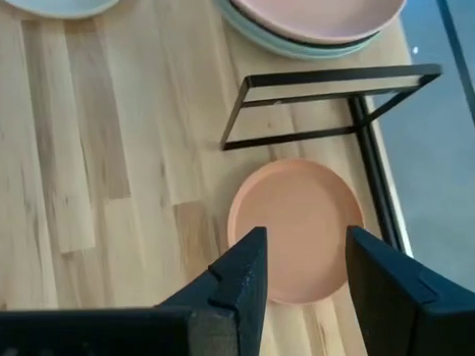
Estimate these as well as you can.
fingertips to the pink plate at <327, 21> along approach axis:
9 inches
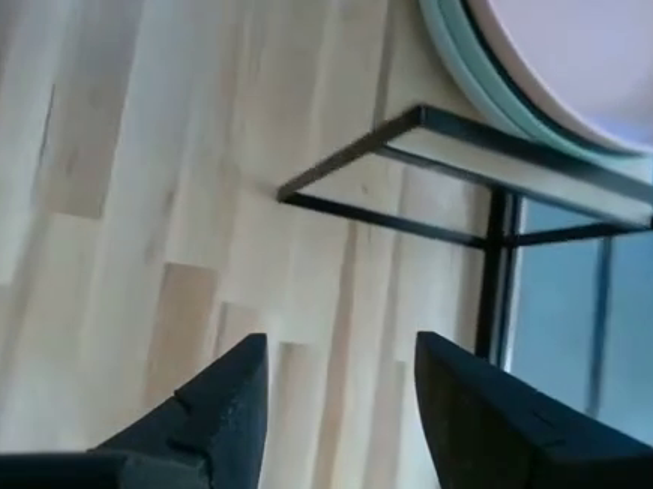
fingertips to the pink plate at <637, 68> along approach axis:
7 inches
